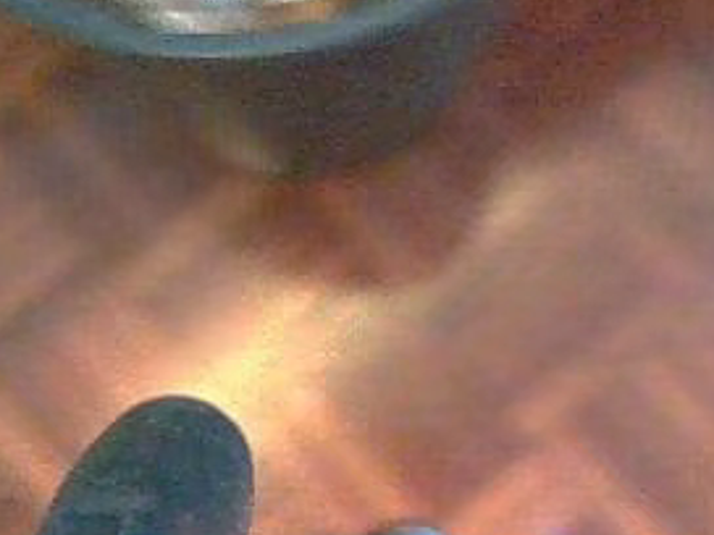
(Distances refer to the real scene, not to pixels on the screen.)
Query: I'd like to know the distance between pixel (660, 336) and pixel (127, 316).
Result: 0.315 m.
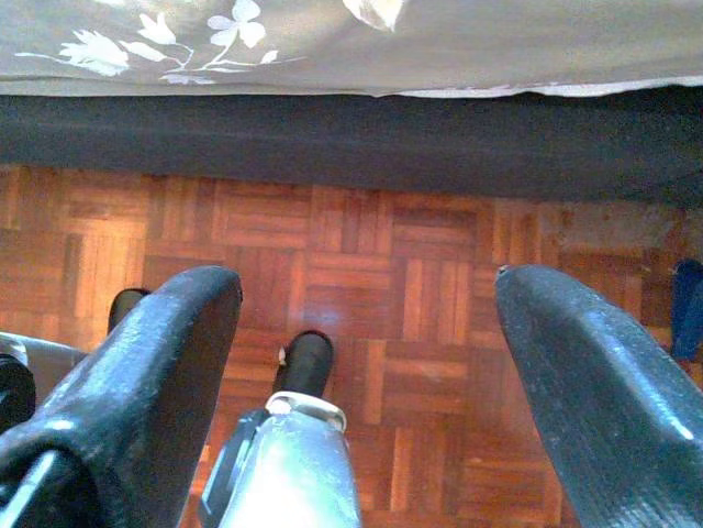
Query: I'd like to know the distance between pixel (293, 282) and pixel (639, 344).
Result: 0.667 m.
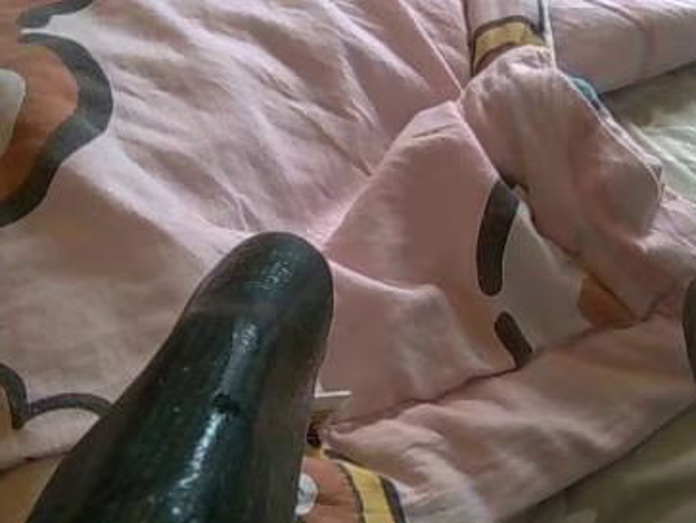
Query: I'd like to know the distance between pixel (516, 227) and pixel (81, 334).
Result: 0.138 m.
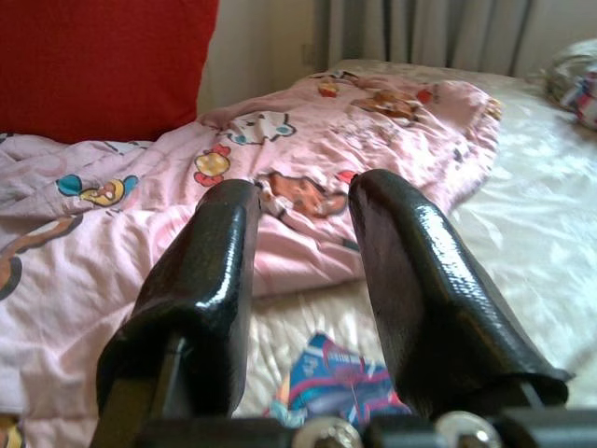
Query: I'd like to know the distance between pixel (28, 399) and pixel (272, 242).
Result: 0.290 m.
